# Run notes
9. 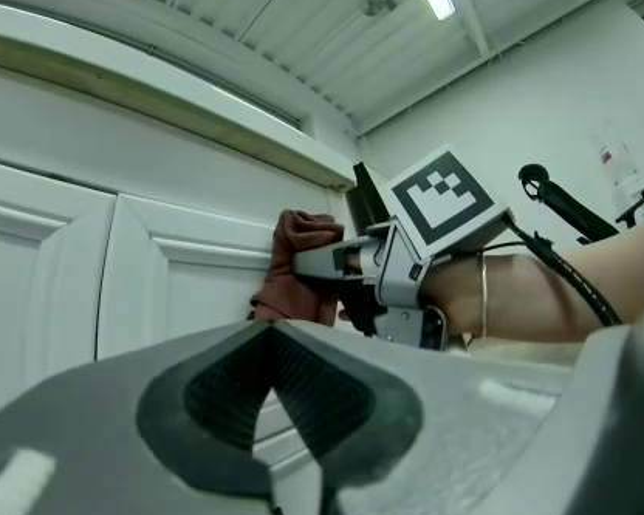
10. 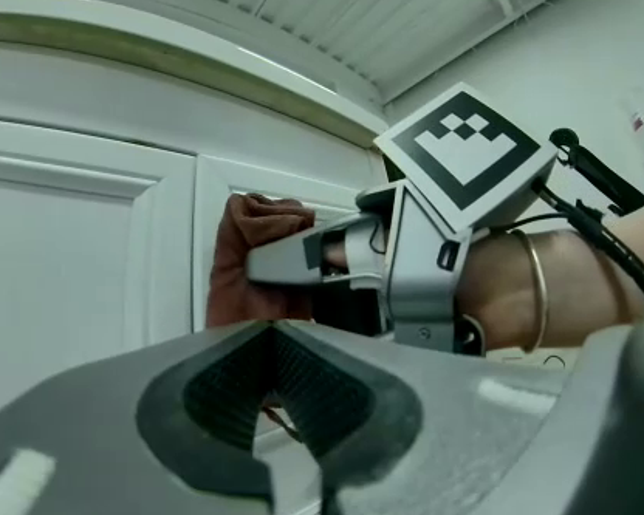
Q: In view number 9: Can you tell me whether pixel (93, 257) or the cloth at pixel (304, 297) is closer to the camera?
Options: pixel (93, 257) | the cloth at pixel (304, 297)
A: pixel (93, 257)
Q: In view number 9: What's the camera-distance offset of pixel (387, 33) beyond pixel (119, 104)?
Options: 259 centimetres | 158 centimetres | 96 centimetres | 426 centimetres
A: 158 centimetres
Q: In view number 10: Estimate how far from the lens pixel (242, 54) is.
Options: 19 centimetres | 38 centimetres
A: 19 centimetres
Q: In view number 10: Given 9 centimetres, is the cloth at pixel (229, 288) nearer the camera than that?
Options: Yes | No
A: No
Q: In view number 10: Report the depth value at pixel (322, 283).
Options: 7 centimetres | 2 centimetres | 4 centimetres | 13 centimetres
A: 13 centimetres
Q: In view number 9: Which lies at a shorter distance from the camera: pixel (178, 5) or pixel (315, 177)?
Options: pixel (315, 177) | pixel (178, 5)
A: pixel (315, 177)
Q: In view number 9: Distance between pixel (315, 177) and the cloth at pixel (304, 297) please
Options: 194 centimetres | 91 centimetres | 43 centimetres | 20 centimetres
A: 20 centimetres
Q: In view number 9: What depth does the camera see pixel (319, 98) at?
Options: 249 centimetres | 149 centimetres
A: 249 centimetres
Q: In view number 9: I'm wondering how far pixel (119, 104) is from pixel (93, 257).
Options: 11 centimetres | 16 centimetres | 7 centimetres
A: 16 centimetres
